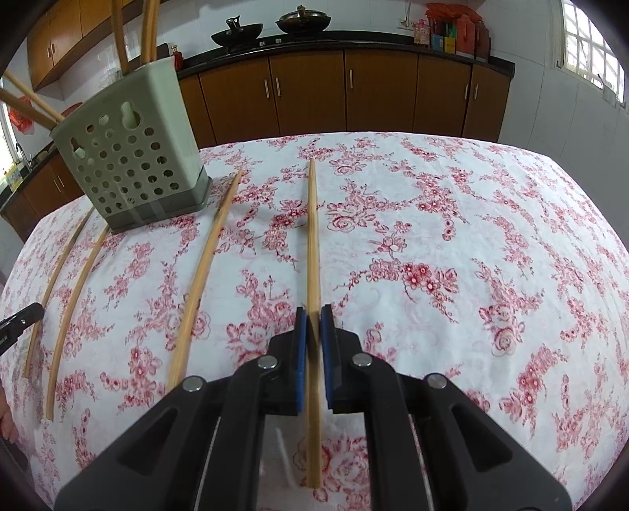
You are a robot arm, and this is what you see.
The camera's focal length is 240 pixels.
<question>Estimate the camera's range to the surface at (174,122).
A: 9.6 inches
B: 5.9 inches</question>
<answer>B: 5.9 inches</answer>
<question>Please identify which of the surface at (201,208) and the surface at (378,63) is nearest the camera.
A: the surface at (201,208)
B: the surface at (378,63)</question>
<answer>A: the surface at (201,208)</answer>
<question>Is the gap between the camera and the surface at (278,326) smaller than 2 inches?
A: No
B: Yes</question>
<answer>A: No</answer>
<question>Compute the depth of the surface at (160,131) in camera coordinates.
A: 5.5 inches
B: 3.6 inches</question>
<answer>A: 5.5 inches</answer>
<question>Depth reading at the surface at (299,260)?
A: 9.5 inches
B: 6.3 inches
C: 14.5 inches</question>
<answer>B: 6.3 inches</answer>
